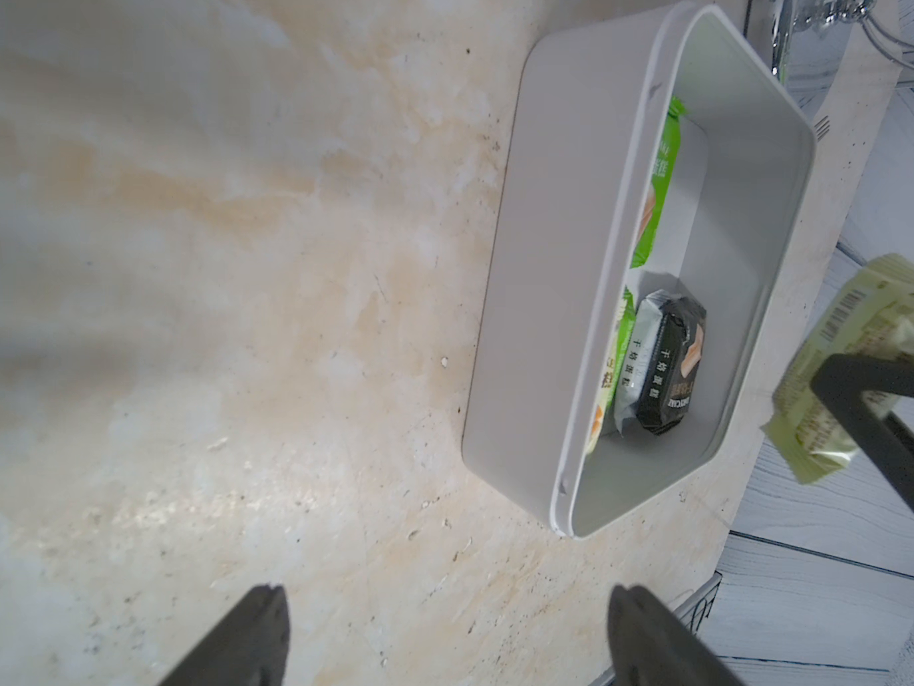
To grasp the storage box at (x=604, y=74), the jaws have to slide right.
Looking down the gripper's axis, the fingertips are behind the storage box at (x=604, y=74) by 10.2 centimetres.
